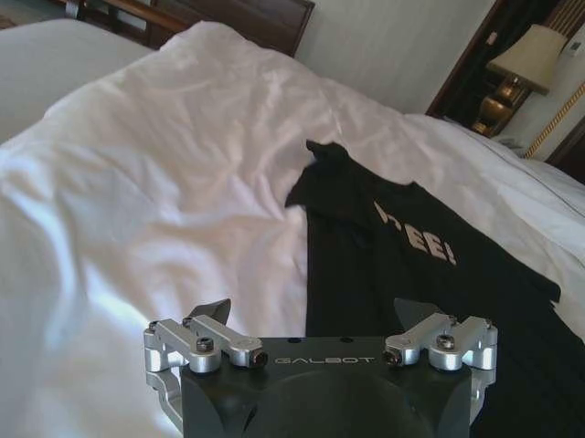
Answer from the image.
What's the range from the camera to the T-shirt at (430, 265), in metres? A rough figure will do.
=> Maybe 0.54 metres.
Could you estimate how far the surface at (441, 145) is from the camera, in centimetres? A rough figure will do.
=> I'd estimate 130 centimetres.
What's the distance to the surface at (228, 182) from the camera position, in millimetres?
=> Looks like 469 millimetres.
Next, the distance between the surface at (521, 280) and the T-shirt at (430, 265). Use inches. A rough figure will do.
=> About 7 inches.
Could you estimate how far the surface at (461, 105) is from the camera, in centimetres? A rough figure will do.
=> It's 354 centimetres away.
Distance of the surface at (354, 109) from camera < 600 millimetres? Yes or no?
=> No.
